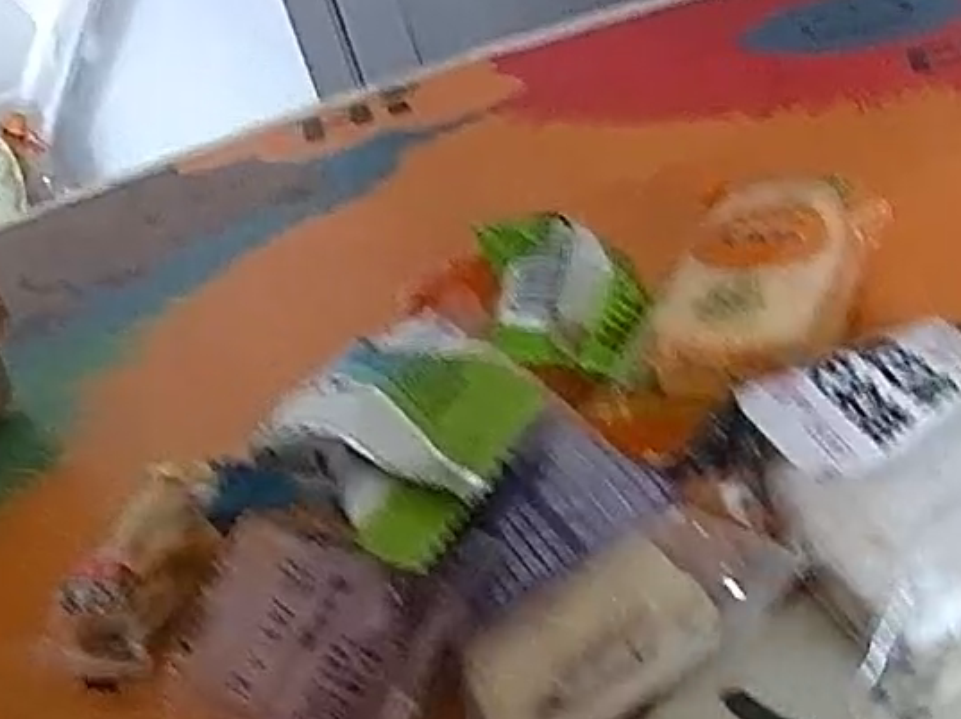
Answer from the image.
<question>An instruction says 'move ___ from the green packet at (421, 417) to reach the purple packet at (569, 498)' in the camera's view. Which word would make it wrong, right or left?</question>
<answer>left</answer>
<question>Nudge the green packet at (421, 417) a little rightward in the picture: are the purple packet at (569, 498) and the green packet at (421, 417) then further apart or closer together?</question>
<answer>closer together</answer>
